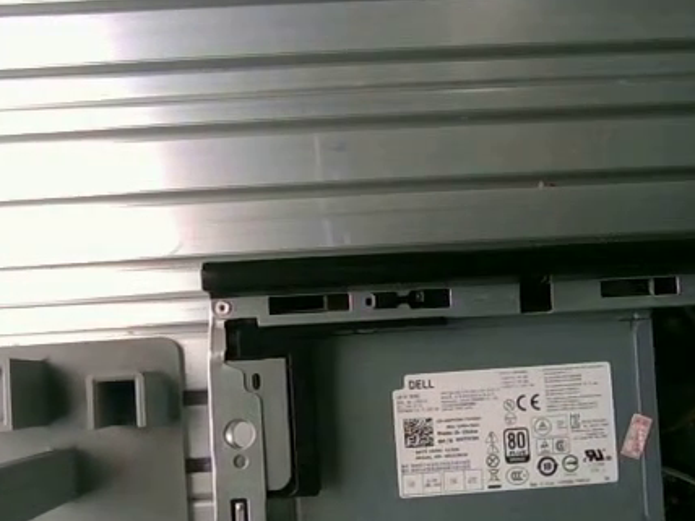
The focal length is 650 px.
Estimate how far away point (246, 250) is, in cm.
38.1
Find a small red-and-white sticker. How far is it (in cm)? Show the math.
Pixel: (637, 435)
Edges: (629, 457), (643, 417)
Size in pixels = sqrt((643 - 629)**2 + (457 - 417)**2) = 42 px
Physical size ~ 1.5 cm
Distance = focal length * physical size / size in pixels = 650 * 1.5 / 42 = 23.2 cm
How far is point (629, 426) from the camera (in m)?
0.23
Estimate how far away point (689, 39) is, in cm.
38.9
